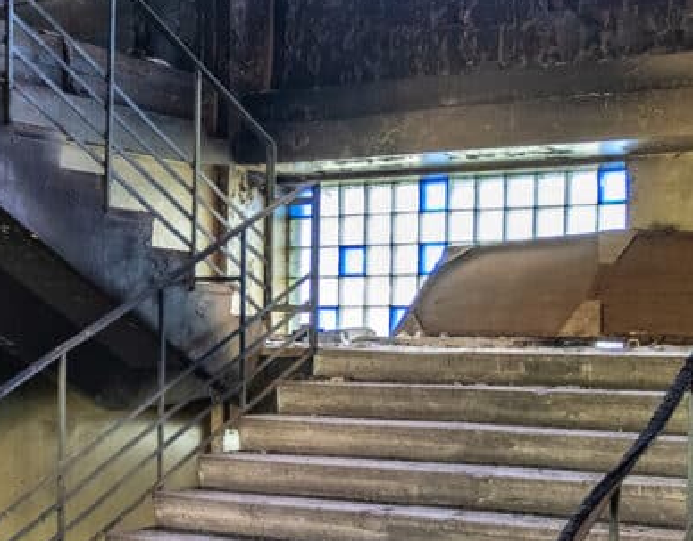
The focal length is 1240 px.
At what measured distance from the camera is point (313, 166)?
9.24m

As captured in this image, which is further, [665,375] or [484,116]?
[484,116]

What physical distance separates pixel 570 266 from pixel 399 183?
80.9 inches

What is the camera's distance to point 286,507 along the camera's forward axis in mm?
5544

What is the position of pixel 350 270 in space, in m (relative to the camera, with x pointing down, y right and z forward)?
(0.01, 0.03, 9.47)

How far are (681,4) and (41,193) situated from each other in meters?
4.22

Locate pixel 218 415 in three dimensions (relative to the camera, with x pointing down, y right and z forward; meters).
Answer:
(0.97, -0.86, 8.23)

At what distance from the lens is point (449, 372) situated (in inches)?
256

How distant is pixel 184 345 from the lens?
22.4ft

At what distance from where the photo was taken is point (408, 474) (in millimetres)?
5530

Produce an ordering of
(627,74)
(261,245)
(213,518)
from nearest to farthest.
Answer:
(213,518) < (627,74) < (261,245)

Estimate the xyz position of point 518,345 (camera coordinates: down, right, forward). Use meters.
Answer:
(0.42, 0.95, 6.90)

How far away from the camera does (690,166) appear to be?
7.95m

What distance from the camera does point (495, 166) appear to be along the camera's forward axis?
344 inches

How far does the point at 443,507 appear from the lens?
17.7 feet

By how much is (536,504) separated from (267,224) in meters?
4.55

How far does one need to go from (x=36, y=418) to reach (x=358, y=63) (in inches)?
134

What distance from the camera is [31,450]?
8.60 metres

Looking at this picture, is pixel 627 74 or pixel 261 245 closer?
pixel 627 74

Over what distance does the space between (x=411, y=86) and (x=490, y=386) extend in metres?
3.15

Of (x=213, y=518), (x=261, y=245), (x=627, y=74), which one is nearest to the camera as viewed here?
(x=213, y=518)

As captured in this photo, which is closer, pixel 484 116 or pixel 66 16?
pixel 484 116

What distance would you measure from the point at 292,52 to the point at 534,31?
189cm
